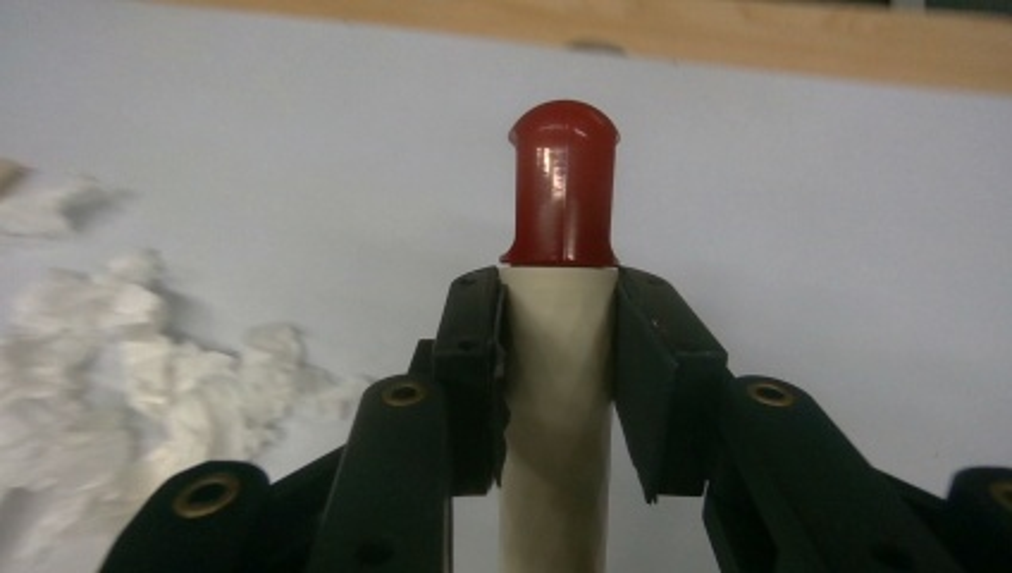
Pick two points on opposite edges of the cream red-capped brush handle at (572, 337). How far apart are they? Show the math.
Actual size ≈ 1.8 cm
Opposite edges: (511, 337), (609, 337)
Size in the image = 609 − 511 = 98 px
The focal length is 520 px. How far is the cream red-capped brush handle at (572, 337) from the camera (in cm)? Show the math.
Distance from the camera = focal length × actual size / size in the image = 520 × 1.8 / 98 = 9.6 cm
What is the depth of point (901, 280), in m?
0.21
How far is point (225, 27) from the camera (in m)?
0.33
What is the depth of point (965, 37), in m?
0.30
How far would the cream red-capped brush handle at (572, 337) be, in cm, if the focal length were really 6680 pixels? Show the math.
Distance from the camera = focal length × actual size / size in the image = 6680 × 1.8 / 98 = 122.7 cm
